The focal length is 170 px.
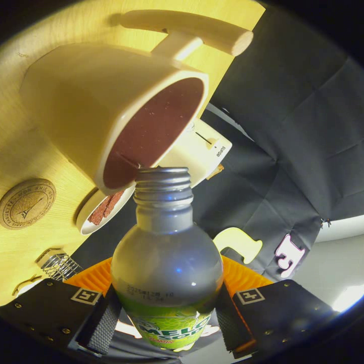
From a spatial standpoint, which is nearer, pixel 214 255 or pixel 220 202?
pixel 214 255

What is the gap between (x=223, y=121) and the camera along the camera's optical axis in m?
0.944

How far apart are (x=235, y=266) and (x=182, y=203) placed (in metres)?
0.075

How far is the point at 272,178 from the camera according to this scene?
940 millimetres

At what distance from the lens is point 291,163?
889 mm

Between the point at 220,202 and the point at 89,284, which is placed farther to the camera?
the point at 220,202

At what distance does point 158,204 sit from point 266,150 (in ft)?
3.459

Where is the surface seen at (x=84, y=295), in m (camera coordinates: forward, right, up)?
(0.054, -0.048, -0.067)

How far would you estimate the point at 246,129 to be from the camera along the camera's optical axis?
0.922 metres

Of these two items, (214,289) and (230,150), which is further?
(230,150)

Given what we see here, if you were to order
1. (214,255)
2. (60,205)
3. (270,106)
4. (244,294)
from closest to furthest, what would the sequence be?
(244,294), (214,255), (60,205), (270,106)

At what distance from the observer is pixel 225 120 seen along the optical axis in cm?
95.4

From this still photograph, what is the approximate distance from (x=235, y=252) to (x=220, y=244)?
0.111 metres

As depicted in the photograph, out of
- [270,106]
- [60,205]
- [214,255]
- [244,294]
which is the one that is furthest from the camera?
[270,106]

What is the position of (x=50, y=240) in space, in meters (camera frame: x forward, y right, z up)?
(0.252, -0.280, -0.141)

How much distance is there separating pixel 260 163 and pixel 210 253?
0.994 metres

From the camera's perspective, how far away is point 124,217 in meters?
0.629

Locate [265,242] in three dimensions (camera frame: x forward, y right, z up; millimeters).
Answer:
(821, 496, -391)

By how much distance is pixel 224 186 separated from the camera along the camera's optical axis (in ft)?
2.673

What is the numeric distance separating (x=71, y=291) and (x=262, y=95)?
0.990 m

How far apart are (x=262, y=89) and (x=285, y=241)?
1.045 meters

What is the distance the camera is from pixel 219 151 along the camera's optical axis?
37.4 centimetres

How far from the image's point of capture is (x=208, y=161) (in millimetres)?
362
